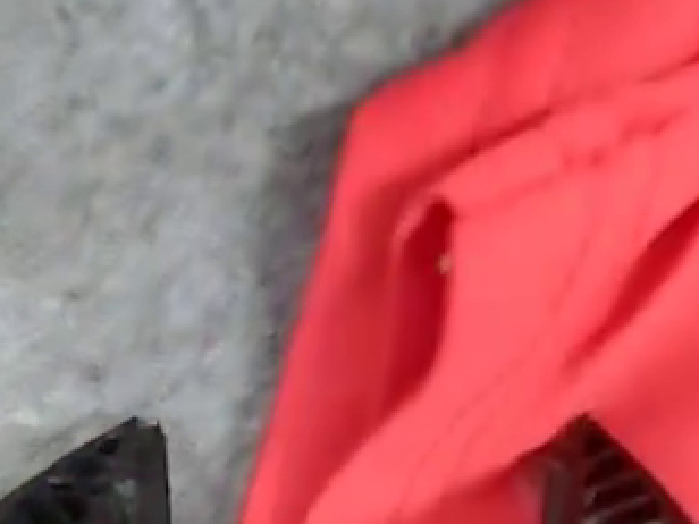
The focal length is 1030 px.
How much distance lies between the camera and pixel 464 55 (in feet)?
0.352

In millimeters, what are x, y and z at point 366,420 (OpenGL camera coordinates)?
(2, -19, -125)

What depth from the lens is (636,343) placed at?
0.407 feet

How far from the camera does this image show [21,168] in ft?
0.350

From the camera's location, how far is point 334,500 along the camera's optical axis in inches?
5.08

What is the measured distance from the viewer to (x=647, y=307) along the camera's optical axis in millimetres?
122

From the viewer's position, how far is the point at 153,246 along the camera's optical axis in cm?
11.2

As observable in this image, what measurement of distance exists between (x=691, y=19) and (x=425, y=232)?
3.3 cm

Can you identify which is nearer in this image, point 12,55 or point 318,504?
point 12,55

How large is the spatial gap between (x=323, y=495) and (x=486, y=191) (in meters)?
0.044

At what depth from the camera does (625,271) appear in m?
0.120

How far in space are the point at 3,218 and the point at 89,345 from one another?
1.8 cm

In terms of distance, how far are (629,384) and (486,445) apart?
0.018m

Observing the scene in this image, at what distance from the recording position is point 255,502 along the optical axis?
12.9 centimetres

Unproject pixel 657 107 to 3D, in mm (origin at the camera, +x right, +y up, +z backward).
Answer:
(31, 16, -111)

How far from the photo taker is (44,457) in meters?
0.123

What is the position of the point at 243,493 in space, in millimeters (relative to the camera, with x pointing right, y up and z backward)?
(-13, -30, -130)

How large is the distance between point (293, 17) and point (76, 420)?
0.054 m

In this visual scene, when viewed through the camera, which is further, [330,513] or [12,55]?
[330,513]
